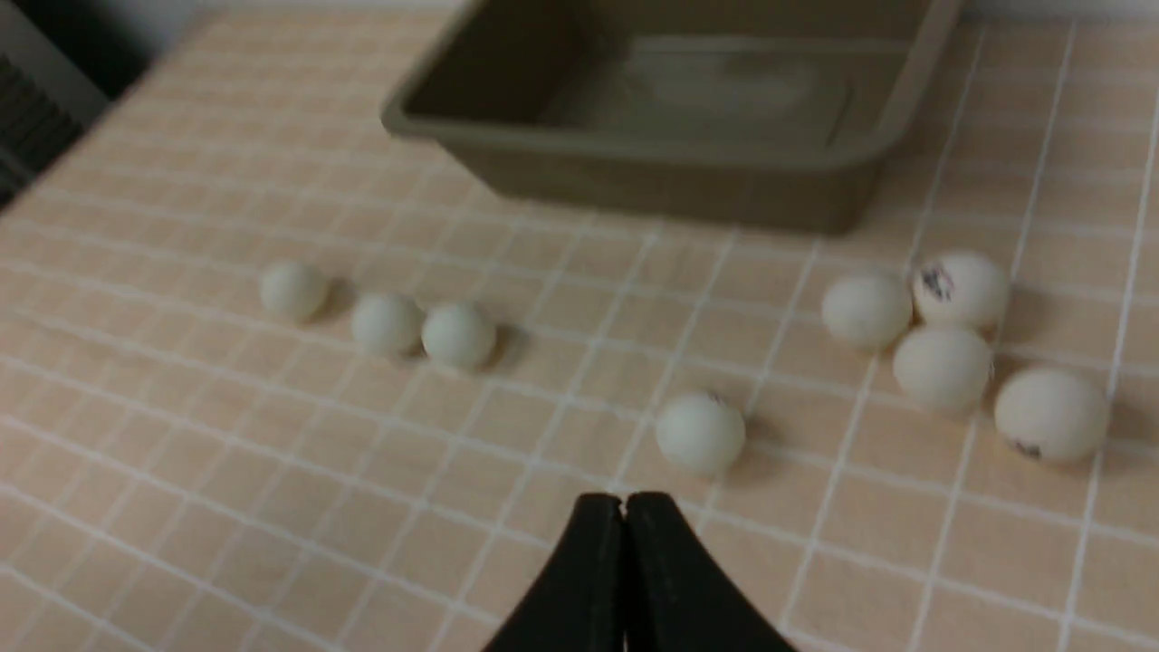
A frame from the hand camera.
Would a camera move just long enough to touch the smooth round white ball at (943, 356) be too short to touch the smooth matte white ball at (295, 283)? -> Yes.
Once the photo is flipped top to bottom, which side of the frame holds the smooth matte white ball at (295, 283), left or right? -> Left.
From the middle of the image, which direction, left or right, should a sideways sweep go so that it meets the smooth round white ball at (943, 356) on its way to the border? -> Right.
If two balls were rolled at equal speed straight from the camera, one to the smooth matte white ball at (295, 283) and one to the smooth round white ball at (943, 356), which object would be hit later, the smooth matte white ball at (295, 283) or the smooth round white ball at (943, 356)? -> The smooth matte white ball.
